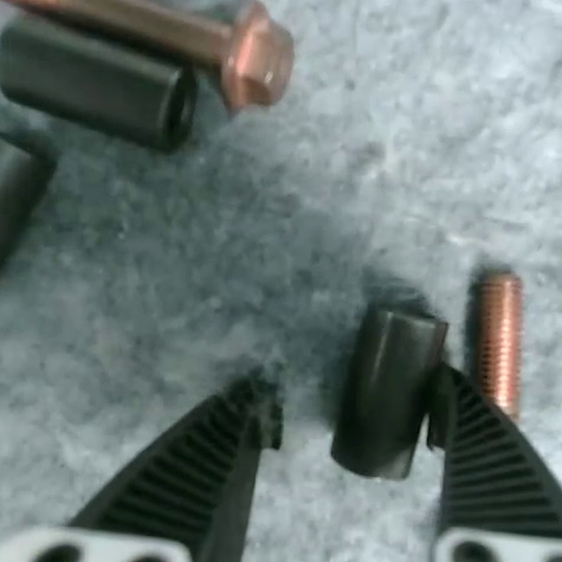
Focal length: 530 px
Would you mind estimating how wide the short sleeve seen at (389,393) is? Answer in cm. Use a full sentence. A grasp on the short sleeve seen at (389,393) requires a jaw opening of about 1.7 centimeters.
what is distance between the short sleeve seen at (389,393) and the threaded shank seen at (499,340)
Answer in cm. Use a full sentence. From the short sleeve seen at (389,393) to the threaded shank seen at (499,340) it is 2.8 centimeters.
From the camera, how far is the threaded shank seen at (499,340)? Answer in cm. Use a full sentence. Seen from the camera, the threaded shank seen at (499,340) lies at a depth of 11.4 centimeters.
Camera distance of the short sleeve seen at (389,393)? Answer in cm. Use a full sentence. Looking through the camera, the short sleeve seen at (389,393) is about 10.4 centimeters away.
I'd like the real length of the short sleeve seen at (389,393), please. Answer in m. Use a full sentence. Taking its longest dimension, the short sleeve seen at (389,393) measures about 0.033 meters.
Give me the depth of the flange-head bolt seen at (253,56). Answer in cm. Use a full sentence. From where the picture was taken, the flange-head bolt seen at (253,56) is about 10.0 centimeters away.
